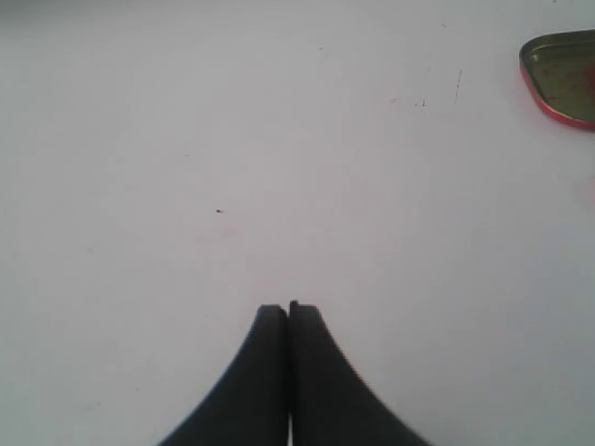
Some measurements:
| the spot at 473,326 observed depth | 23.2 cm. |
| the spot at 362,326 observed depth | 23.5 cm. |
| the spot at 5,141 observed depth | 33.5 cm. |
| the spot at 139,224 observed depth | 28.2 cm. |
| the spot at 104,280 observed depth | 26.1 cm. |
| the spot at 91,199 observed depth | 29.7 cm. |
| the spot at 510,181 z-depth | 28.2 cm. |
